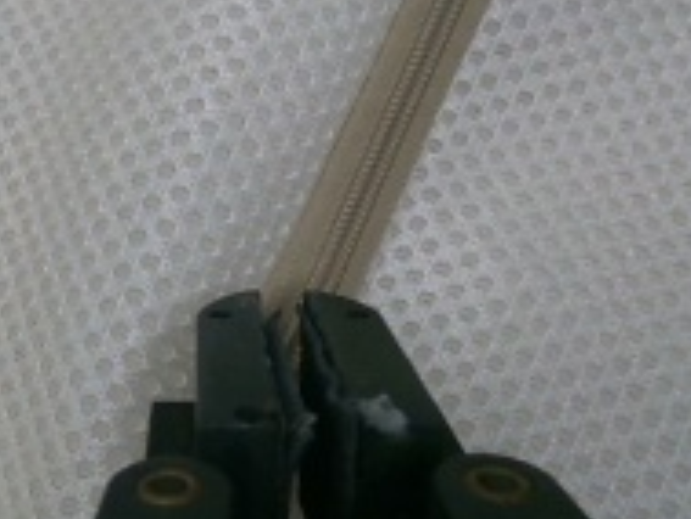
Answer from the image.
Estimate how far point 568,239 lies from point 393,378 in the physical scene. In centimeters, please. Roughly 4 cm.
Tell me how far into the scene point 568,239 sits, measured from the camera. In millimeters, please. The camera is 116 mm from point 568,239.
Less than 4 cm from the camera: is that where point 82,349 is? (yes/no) no
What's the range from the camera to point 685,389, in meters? Maybe 0.11 m.
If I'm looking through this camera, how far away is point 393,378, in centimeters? Somewhere near 8 cm.
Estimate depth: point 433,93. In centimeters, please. About 13 cm.
